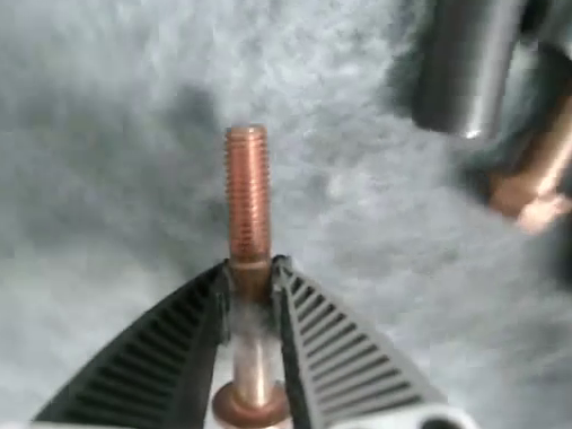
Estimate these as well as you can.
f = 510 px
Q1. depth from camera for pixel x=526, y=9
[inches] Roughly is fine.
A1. Its depth is about 5 in.

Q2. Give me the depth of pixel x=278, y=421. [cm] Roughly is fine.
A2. Somewhere near 12 cm.

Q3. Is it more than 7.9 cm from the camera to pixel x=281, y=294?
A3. Yep

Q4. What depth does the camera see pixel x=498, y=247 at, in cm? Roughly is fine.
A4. About 14 cm.

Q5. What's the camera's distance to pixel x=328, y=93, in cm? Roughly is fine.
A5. Close to 12 cm.

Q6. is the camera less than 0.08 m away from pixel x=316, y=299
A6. Nope

